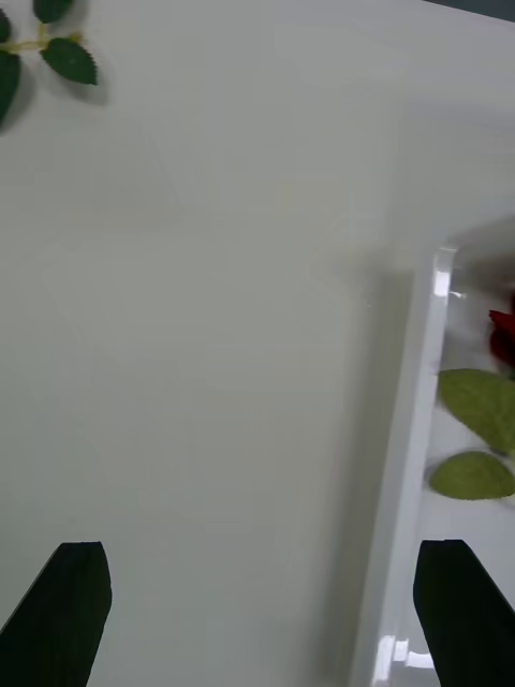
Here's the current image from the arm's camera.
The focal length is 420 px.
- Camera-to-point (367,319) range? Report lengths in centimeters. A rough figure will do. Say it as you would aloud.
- Twenty-nine centimetres.
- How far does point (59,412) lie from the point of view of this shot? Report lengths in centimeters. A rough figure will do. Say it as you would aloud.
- Twenty-eight centimetres.
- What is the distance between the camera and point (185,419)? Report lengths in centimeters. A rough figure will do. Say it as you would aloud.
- Twenty-eight centimetres.
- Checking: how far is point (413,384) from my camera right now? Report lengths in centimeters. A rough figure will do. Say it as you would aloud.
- Twenty-five centimetres.
